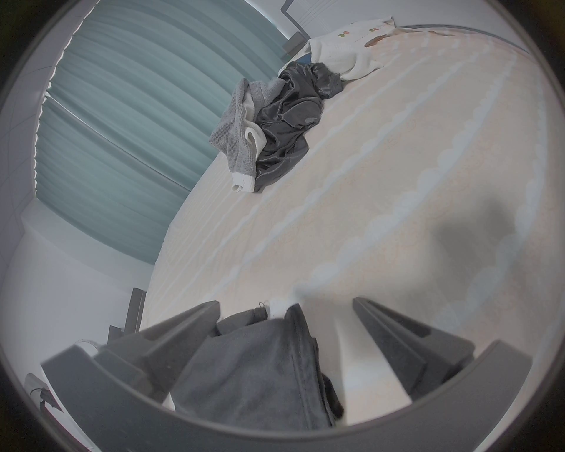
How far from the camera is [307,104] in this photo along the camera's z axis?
0.231m

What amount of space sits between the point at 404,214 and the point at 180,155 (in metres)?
1.702

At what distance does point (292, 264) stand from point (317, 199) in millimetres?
73

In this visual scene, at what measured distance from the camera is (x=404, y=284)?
7.6cm

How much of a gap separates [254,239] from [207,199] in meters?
0.409

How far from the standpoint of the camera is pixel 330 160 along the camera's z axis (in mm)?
171

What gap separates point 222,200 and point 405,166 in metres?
0.380

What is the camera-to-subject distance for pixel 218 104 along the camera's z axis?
3.405 feet

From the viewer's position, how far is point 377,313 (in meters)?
0.066

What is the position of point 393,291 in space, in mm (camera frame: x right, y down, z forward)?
(70, 41, 78)

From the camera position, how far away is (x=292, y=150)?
0.220 metres

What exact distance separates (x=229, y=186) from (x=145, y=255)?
2.526 m

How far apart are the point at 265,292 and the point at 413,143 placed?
206 mm

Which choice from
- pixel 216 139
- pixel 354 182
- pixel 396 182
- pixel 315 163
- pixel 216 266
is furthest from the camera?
pixel 216 139

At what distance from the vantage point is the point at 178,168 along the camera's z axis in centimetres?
129.3

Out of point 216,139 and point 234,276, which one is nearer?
point 234,276

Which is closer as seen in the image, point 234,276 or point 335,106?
point 234,276

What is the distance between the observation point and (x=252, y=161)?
0.226m

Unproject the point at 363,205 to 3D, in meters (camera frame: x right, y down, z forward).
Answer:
(0.069, -0.018, 0.119)

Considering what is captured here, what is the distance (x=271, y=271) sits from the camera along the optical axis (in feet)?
0.515

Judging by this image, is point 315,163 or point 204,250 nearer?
point 315,163

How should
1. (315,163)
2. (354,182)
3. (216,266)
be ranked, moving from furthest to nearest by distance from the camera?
(216,266), (315,163), (354,182)

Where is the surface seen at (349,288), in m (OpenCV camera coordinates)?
(0.048, 0.044, 0.099)
